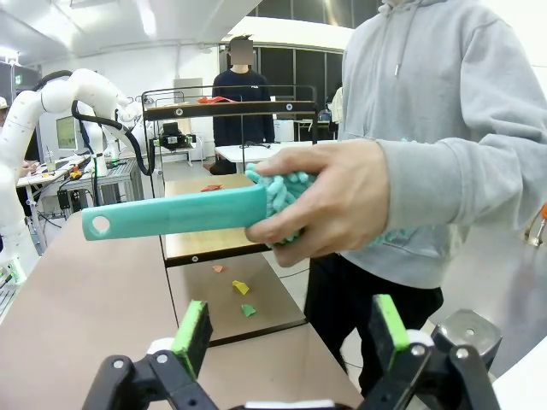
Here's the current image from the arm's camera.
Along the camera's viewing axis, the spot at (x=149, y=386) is 0.08 m out.
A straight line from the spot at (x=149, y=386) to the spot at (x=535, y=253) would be 3.24 m long.
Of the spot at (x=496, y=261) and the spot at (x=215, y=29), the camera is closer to the spot at (x=496, y=261).
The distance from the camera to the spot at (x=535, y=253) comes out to 2.12 m.
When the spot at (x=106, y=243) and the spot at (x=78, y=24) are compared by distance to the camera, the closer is the spot at (x=106, y=243).
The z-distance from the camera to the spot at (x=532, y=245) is 2.26 m.
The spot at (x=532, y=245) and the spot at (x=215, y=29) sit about 6.02 m from each other.
